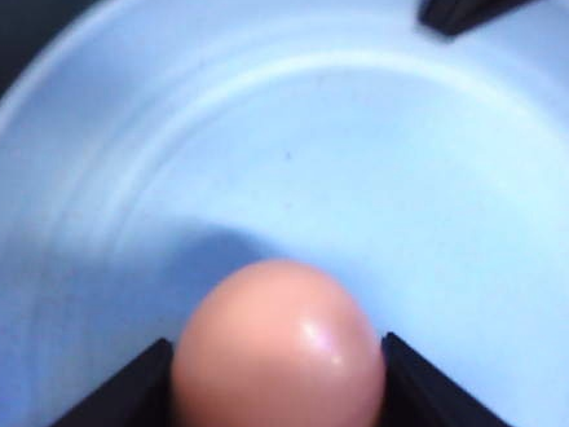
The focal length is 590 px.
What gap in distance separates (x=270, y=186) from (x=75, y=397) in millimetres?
76

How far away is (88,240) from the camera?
153 millimetres

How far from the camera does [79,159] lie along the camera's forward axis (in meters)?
0.15

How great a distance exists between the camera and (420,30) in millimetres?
166

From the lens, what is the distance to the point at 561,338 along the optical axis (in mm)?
168

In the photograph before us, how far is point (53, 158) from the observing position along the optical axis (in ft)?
0.47

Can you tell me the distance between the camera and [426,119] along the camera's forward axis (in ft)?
0.57

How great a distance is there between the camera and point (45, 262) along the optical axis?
0.477 feet

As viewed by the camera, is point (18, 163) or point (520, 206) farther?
point (520, 206)

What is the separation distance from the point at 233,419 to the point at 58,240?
73mm

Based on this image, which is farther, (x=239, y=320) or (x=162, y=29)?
(x=162, y=29)

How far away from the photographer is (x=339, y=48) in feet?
0.56

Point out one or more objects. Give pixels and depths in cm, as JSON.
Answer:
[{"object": "egg", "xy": [279, 400], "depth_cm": 10.1}]

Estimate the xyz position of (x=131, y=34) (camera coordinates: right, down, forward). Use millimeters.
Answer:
(-38, -44, 146)

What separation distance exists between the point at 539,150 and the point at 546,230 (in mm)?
24

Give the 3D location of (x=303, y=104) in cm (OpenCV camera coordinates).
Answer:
(0.5, -3.2, 17.1)

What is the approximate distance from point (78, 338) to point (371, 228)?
0.09m

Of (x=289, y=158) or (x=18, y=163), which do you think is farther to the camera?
(x=289, y=158)
